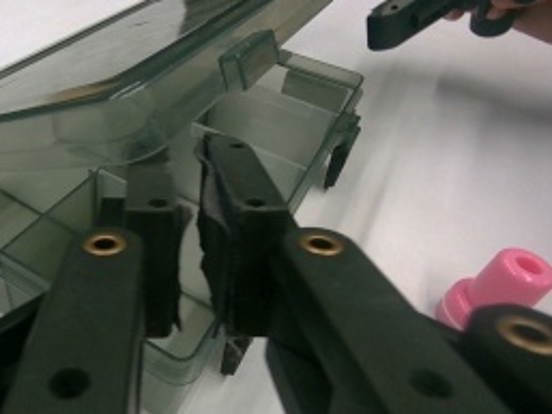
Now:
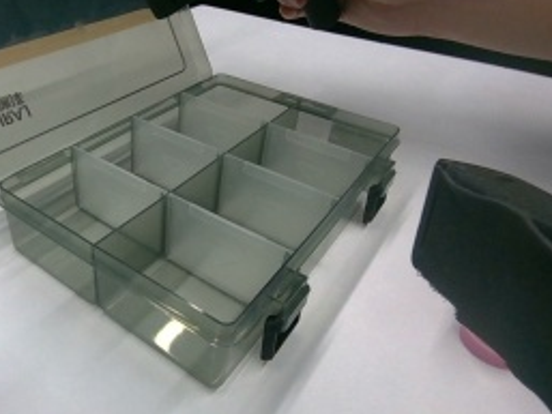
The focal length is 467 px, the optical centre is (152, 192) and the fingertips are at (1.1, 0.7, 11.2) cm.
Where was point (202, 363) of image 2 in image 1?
[155, 399]
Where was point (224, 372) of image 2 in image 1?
[178, 403]
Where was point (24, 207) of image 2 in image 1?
out of view
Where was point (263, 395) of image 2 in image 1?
out of view
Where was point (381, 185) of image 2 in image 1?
[346, 145]
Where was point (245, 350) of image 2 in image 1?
[202, 370]
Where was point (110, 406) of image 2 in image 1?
out of view
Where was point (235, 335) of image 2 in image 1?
[189, 370]
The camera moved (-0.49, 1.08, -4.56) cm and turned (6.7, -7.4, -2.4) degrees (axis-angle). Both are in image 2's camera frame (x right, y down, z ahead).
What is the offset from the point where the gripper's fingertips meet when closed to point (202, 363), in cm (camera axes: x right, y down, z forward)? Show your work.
Match in image 1: (155, 399)
Lens distortion: small
With the camera's turn undone = (155, 399) rotated by (-6.7, 7.4, 2.4) degrees = (207, 472)
Shift in y = 472 - 363 = 109 px
Pixels from centre = 472 - 192 = 280 px
Depth = (focal length * move down - pixels from centre * move ahead) / shift = (467 * 1.08 - 280 * (-4.56)) / 109 = (504.36 - (-1276.8)) / 109 = 1781.16 / 109 = 16.3 cm
Right of the camera = (x - centre x) * depth / focal length = (202 - 152) * 16.3 / 467 = 1.7 cm
Down from the camera = (y - centre y) * depth / focal length = (363 - 192) * 16.3 / 467 = 6.0 cm
From the fingertips = (right, down, depth) - fingertips = (1.7, 6.0, 16.3) - (1.1, 0.7, 11.2) = (0.6, 5.3, 5.1) cm
Would the fingertips close on that exact spot? no
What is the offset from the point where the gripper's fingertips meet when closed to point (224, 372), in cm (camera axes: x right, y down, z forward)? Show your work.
Match in image 1: (178, 403)
Lens distortion: small
With the camera's turn undone = (178, 403) rotated by (-6.7, 7.4, 2.4) degrees = (232, 479)
Shift in y = 479 - 372 = 107 px
Pixels from centre = 479 - 192 = 287 px
Depth = (focal length * move down - pixels from centre * move ahead) / shift = (467 * 1.08 - 287 * (-4.56)) / 107 = (504.36 - (-1308.72)) / 107 = 1813.08 / 107 = 16.9 cm
Right of the camera = (x - centre x) * depth / focal length = (224 - 152) * 16.9 / 467 = 2.6 cm
Down from the camera = (y - centre y) * depth / focal length = (372 - 192) * 16.9 / 467 = 6.5 cm
From the fingertips = (right, down, depth) - fingertips = (2.6, 6.5, 16.9) - (1.1, 0.7, 11.2) = (1.5, 5.8, 5.7) cm
Would the fingertips close on that exact spot? no
